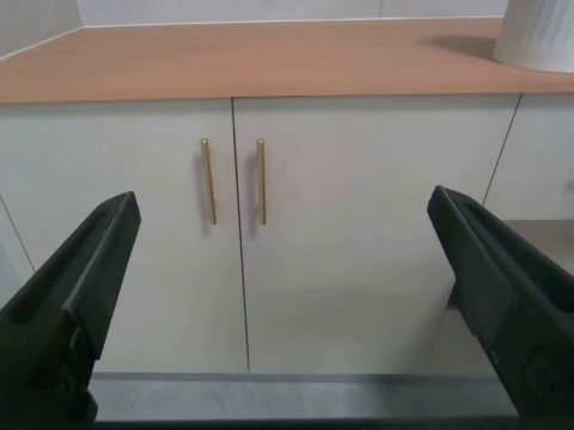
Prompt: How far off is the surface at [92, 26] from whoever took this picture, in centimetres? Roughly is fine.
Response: 100 centimetres

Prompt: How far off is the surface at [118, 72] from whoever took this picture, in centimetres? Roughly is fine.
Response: 61 centimetres

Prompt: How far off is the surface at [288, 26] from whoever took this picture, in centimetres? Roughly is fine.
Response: 97 centimetres

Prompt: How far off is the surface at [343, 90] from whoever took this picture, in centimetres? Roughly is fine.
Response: 55 centimetres

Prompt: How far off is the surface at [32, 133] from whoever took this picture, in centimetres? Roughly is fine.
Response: 55 centimetres

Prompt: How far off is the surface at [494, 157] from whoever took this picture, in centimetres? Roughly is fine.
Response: 63 centimetres

